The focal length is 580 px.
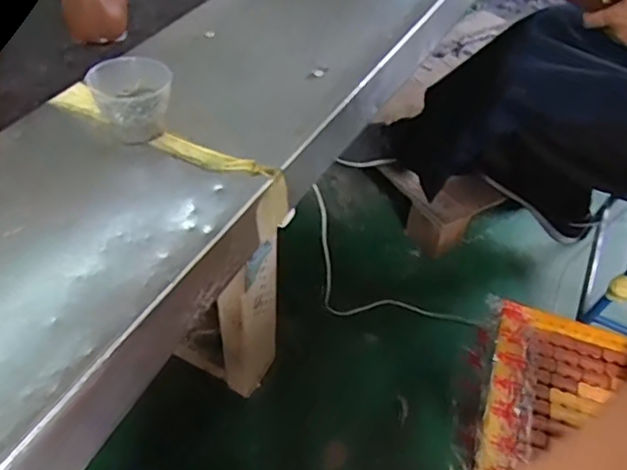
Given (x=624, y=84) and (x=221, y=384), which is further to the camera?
(x=221, y=384)

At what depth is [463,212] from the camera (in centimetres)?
124.3

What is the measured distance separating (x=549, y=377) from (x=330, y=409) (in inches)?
21.43

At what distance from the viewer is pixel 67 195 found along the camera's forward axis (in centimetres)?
44.3

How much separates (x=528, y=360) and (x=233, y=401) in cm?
58.2

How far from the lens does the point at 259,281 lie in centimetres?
84.9

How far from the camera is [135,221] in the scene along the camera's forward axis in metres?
0.429

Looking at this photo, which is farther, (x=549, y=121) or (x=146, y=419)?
(x=146, y=419)

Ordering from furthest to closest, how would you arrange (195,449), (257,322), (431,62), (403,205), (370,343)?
(431,62) → (403,205) → (370,343) → (195,449) → (257,322)

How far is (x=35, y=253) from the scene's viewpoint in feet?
1.321

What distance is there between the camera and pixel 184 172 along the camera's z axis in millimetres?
466

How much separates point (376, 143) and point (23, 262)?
3.209 feet

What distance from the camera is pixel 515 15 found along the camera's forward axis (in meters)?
2.051

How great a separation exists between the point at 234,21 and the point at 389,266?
76.5 centimetres

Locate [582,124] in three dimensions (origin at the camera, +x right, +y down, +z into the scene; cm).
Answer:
(36.9, -15.1, 80.1)

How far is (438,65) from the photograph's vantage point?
5.291ft

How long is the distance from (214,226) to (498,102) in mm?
590

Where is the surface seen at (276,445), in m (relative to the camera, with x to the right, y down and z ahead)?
(-0.066, 0.377, 1.045)

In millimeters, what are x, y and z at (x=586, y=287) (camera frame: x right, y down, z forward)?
(540, 103, 1155)

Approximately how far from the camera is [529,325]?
0.662 meters

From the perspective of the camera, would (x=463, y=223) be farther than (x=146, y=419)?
Yes

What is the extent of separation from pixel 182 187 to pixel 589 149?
0.603 metres

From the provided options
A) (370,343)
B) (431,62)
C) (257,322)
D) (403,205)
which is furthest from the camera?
(431,62)
